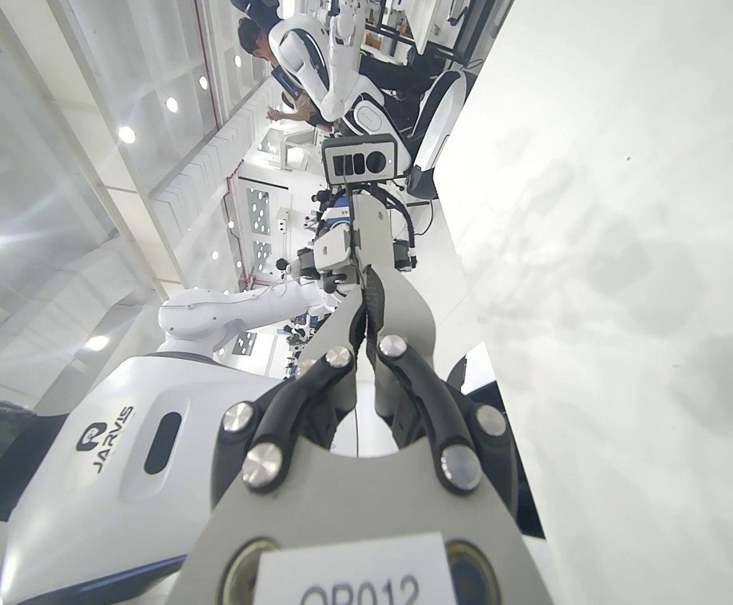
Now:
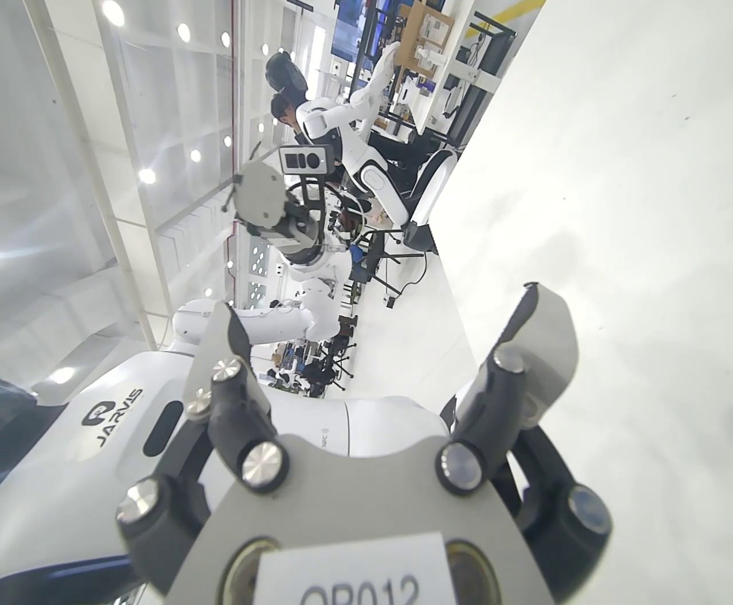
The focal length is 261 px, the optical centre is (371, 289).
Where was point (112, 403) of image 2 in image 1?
[104, 425]
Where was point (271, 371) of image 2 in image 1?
[287, 327]
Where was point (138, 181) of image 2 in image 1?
[117, 142]
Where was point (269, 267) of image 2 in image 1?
[271, 224]
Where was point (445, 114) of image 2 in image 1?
[451, 21]
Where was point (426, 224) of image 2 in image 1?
[431, 169]
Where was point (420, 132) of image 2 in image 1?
[421, 50]
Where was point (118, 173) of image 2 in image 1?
[93, 135]
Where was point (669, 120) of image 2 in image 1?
out of view
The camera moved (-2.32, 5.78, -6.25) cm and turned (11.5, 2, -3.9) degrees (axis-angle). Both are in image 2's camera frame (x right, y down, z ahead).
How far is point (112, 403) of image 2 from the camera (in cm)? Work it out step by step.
Same point in image 1: (104, 425)
Lens distortion: too large to triangulate
Depth by eye ≈ 33.5 cm
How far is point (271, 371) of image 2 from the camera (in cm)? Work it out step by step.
Same point in image 1: (287, 327)
Lens distortion: small
Corrected for the turn = (287, 327) rotated by (-11.5, -2, 3.9) degrees = (268, 377)
Shift in y = 377 - 371 = 6 px, too small to triangulate
Depth by eye ≈ 430.7 cm
